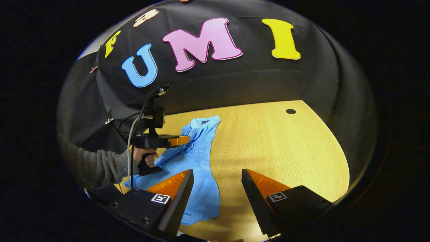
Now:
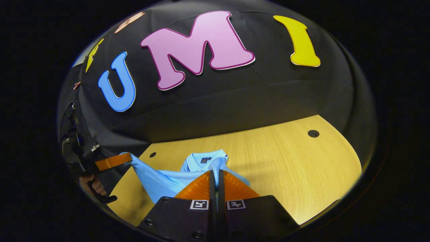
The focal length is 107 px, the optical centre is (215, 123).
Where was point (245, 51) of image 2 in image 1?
[235, 48]
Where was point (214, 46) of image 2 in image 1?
[215, 45]
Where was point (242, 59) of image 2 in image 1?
[233, 54]
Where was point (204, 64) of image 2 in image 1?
[207, 56]
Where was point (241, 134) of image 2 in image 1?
[233, 108]
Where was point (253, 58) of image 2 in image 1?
[241, 53]
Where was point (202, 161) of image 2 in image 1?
[201, 123]
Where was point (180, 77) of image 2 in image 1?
[191, 63]
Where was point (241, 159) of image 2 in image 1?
[228, 122]
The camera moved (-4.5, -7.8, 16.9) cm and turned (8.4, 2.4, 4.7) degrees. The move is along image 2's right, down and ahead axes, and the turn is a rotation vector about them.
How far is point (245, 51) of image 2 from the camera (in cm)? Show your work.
Match in image 1: (235, 48)
Lens distortion: too large to triangulate
Depth ≈ 25.7 cm
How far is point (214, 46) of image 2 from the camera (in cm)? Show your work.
Match in image 1: (215, 45)
Lens distortion: too large to triangulate
Depth ≈ 25.1 cm
